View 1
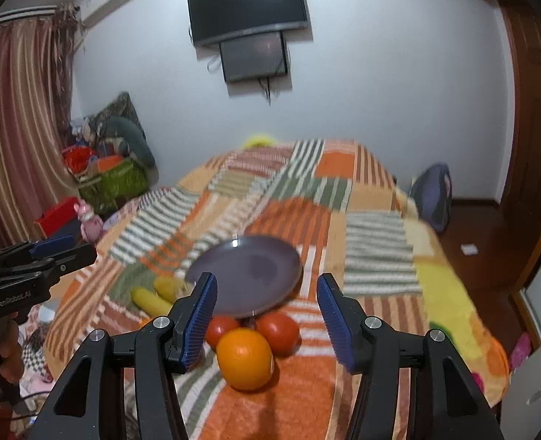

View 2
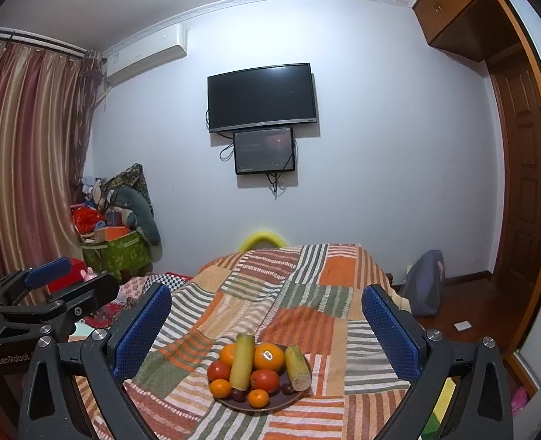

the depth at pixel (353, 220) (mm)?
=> 1499 millimeters
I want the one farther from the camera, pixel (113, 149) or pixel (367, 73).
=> pixel (113, 149)
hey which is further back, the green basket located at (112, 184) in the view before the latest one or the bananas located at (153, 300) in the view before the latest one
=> the green basket
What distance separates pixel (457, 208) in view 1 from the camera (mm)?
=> 1397 millimeters
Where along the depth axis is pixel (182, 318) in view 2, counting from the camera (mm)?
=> 550 millimeters
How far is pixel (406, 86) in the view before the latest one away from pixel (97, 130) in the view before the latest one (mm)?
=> 2232 millimeters
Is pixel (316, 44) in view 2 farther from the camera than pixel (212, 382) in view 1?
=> yes
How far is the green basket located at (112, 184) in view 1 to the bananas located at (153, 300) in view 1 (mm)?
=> 1428 millimeters
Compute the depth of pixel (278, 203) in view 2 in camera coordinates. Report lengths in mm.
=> 1554 millimeters
